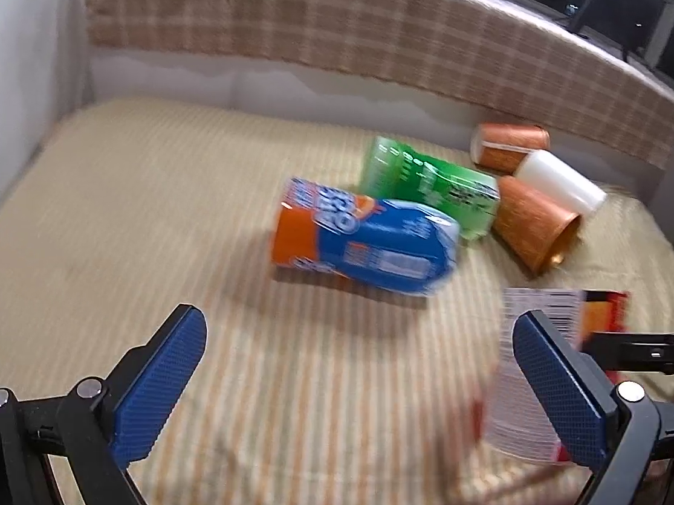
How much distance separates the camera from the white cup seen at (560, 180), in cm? 35.0cm.
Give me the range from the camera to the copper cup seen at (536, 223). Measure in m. 0.300m.
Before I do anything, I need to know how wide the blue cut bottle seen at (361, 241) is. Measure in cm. 5.8cm.
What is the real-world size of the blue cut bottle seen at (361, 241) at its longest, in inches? 4.8in.
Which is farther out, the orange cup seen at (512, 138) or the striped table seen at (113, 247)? The orange cup.
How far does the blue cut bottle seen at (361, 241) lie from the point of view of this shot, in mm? 240mm.
